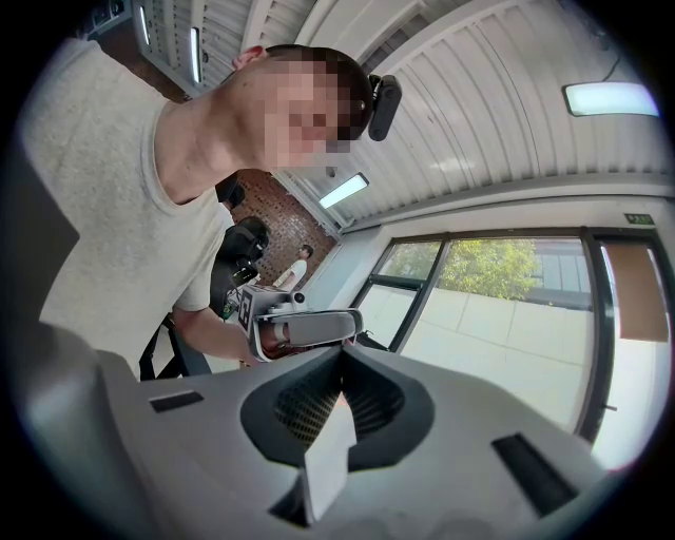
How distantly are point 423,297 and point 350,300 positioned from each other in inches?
46.88

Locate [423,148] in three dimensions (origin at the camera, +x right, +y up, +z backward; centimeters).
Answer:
(98.1, 140.0, -145.6)

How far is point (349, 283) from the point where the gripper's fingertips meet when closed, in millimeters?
2440

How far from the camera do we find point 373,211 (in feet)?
9.53

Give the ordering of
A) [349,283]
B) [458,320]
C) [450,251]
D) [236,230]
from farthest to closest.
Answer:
[349,283] → [450,251] → [458,320] → [236,230]

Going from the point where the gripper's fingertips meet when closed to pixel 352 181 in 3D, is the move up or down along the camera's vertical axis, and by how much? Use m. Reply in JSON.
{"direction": "up", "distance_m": 1.219}

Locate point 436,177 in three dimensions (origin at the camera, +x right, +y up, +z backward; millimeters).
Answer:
(1224, 1146, -1662)

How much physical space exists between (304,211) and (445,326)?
3393 millimetres

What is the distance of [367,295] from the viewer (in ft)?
8.09

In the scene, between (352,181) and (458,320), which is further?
(352,181)

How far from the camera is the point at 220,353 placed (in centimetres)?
26.8

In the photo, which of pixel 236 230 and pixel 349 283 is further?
pixel 349 283

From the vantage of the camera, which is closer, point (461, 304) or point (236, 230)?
point (236, 230)

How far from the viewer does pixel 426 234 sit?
2263 millimetres

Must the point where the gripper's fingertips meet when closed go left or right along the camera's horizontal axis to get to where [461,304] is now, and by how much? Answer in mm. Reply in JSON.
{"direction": "right", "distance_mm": 1225}

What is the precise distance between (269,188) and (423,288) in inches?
137.68

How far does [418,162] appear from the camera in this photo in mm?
1655

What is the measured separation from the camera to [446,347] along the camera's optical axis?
118.3 cm

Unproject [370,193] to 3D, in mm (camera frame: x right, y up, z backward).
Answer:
(547, 1299, -2574)

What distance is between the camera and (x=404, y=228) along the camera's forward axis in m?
2.47

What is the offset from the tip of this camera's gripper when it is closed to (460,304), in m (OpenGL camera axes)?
(1.217, -0.306, -1.233)

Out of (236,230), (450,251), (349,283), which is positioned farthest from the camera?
(349,283)

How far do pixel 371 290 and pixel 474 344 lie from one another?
1.60 m

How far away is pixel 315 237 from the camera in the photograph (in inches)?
142.51

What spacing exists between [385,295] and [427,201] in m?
1.46

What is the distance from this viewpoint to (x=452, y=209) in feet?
5.51

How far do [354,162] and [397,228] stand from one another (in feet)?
4.17
